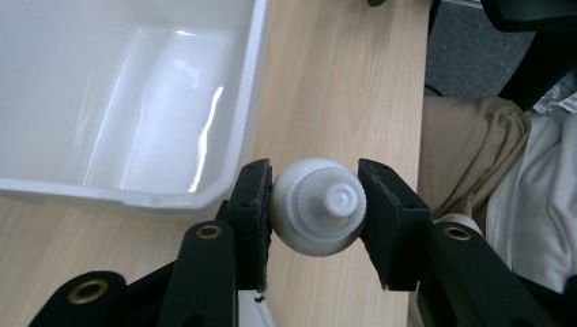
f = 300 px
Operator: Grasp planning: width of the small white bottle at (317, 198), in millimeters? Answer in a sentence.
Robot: In reality, the small white bottle at (317, 198) is 28mm wide.
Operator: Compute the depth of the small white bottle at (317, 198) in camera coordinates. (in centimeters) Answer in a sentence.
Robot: In this image, the depth of the small white bottle at (317, 198) is roughly 8.0cm.
